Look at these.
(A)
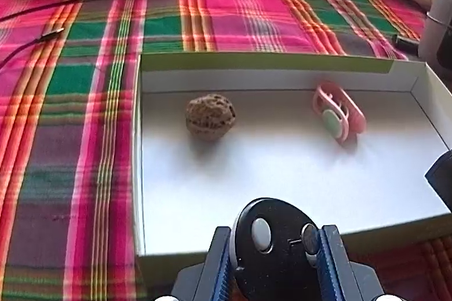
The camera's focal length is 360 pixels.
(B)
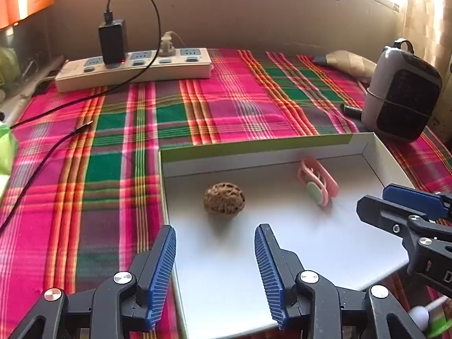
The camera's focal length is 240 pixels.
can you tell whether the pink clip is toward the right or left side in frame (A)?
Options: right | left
right
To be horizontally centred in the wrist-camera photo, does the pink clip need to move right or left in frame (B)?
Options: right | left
left
